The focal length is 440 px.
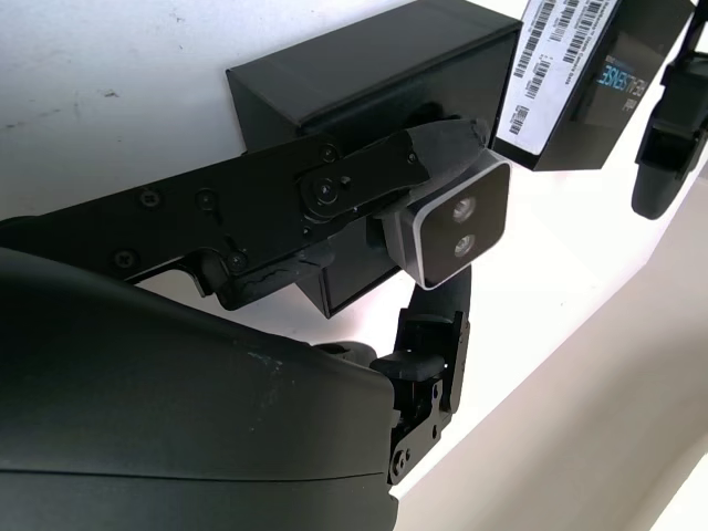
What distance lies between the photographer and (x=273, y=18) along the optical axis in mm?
128

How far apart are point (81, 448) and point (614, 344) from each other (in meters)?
1.291

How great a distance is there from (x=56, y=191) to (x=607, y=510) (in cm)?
114.8

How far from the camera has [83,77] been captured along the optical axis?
10.6cm

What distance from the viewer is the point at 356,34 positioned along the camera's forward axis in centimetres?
13.7

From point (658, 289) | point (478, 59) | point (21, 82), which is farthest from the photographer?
point (658, 289)

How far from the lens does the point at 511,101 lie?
8.31 inches

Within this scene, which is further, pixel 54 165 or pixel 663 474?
pixel 663 474

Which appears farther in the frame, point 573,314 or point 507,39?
point 573,314

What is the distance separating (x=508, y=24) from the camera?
0.136 meters

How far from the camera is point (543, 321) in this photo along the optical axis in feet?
1.932

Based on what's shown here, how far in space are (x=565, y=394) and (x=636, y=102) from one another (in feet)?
3.203

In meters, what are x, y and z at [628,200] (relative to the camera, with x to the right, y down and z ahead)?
(0.321, -0.079, 0.521)

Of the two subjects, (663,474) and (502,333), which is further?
(663,474)

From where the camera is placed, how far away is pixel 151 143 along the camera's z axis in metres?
0.125

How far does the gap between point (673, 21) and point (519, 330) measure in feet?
1.231

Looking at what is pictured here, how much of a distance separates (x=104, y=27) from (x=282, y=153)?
0.200ft

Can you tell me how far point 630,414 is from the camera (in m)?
1.031

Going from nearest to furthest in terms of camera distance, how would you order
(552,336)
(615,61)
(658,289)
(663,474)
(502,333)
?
(615,61), (502,333), (552,336), (663,474), (658,289)

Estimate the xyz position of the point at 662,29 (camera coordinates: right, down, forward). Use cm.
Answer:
(14.3, -11.4, 20.7)

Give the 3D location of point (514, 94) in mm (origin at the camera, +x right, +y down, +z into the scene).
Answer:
(73, -83, 209)

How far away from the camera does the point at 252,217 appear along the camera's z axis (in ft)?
0.272

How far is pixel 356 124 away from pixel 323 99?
0.011 meters
